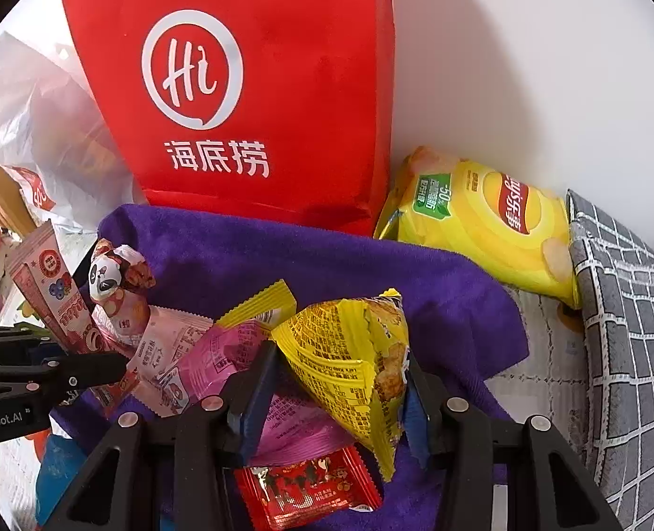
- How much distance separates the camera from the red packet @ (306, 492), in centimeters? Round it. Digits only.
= 11
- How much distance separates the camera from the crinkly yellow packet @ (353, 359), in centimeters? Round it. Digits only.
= 9
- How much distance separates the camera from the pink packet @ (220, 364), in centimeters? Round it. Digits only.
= 12
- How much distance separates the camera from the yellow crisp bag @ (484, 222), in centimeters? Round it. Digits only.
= 19
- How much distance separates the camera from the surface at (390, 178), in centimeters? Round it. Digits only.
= 25
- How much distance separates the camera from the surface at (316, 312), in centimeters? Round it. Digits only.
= 11
